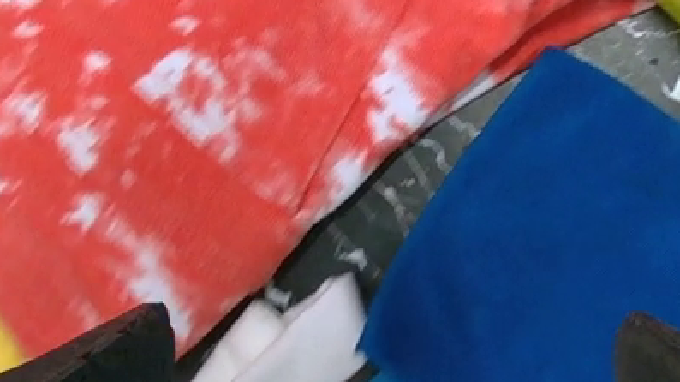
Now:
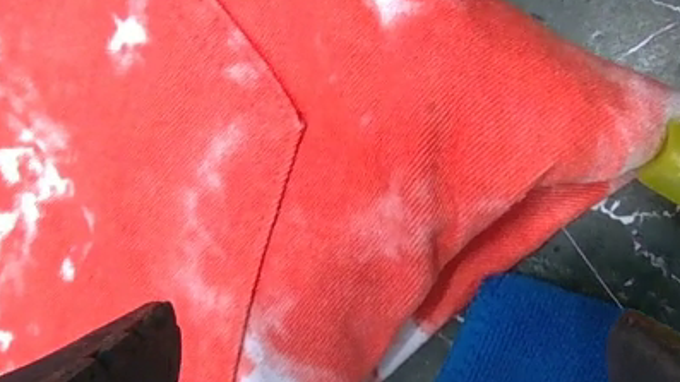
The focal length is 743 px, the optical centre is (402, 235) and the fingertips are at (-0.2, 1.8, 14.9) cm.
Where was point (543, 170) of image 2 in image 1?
out of view
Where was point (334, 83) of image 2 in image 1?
out of view
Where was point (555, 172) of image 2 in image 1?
out of view
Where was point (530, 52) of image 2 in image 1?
out of view
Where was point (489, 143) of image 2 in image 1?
out of view
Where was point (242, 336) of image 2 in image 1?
[382, 48]
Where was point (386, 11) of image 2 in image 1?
out of view
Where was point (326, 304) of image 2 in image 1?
[449, 34]
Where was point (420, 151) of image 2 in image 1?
out of view
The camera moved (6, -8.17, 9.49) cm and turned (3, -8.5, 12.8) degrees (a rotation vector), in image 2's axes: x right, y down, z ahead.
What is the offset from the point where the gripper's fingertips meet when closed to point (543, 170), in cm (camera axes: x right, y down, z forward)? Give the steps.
Same point in image 1: out of view, so can't triangulate
Estimated depth ~ 14.9 cm
Right of the camera = (x - centre x) * depth / focal length = (543 - 402) * 14.9 / 743 = 2.8 cm
Down from the camera = (y - centre y) * depth / focal length = (170 - 235) * 14.9 / 743 = -1.3 cm
Offset = (right, down, depth) - fingertips = (2.8, -1.3, 14.9) - (-0.2, 1.8, 14.9) = (3.0, -3.1, 0.0) cm
Between the fingers? no
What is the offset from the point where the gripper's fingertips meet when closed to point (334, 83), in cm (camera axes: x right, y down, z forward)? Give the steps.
Same point in image 1: out of view, so can't triangulate
Estimated depth ~ 16.8 cm
Right of the camera = (x - centre x) * depth / focal length = (334 - 402) * 16.8 / 743 = -1.5 cm
Down from the camera = (y - centre y) * depth / focal length = (83 - 235) * 16.8 / 743 = -3.4 cm
Offset = (right, down, depth) - fingertips = (-1.5, -3.4, 16.8) - (-0.2, 1.8, 14.9) = (-1.3, -5.2, 1.9) cm
Between the fingers? no
